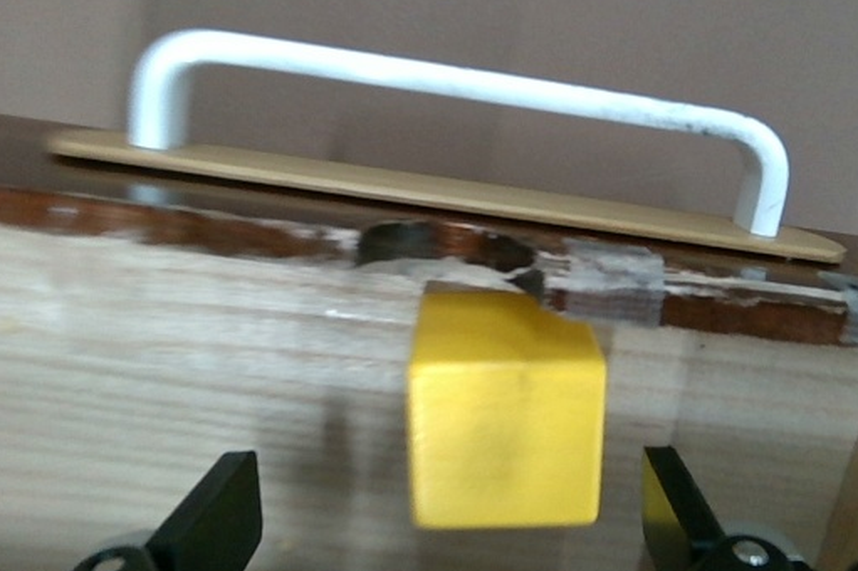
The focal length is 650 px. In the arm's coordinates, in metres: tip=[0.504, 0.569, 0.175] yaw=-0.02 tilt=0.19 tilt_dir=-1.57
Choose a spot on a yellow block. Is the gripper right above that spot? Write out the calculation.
Yellow block: pixel (502, 408)
Where the gripper would land: (451, 459)
Offset right in the picture ≈ 0.013 m
Offset up in the picture ≈ 0.018 m
Picture right, in the arm's axes = (cos(yaw), sin(yaw)) = (cos(-0.02), sin(-0.02)) = (1.000, -0.020)
Picture up, in the arm's axes = (-sin(yaw), cos(yaw)) = (0.020, 1.000)
Move = offset right · picture right + offset up · picture up = 0.013 · (1.000, -0.020) + 0.018 · (0.020, 1.000) = (0.013, 0.018) m
Goal = tip + move = (0.504, 0.569) + (0.013, 0.018) = (0.517, 0.587) m
Distance to move = √(0.013² + 0.018²) = 0.022 m
Lined up (within 0.02 m)? 0.022 ≥ 0.02, so no
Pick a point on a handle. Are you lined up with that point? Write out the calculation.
Handle: pixel (457, 84)
Where the gripper would land: (451, 459)
Offset right in the picture ≈ 0.003 m
Offset up in the picture ≈ 0.091 m
Picture right, in the arm's axes = (cos(yaw), sin(yaw)) = (cos(-0.02), sin(-0.02)) = (1.000, -0.020)
Picture up, in the arm's axes = (-sin(yaw), cos(yaw)) = (0.020, 1.000)
Move = offset right · picture right + offset up · picture up = 0.003 · (1.000, -0.020) + 0.091 · (0.020, 1.000) = (0.005, 0.091) m
Goal = tip + move = (0.504, 0.569) + (0.005, 0.091) = (0.509, 0.660) m
Distance to move = √(0.005² + 0.091²) = 0.091 m
Lined up (within 0.02 m)? 0.091 ≥ 0.02, so no
